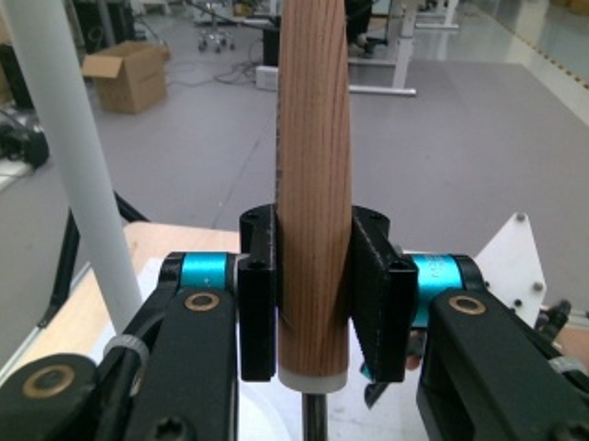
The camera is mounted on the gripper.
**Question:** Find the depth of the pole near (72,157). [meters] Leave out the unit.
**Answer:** 0.15

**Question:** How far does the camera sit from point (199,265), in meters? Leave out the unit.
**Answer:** 0.09

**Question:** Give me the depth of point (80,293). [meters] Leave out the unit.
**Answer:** 0.54

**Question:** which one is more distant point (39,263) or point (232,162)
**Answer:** point (232,162)

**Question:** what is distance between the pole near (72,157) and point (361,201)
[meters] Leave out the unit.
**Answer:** 1.73

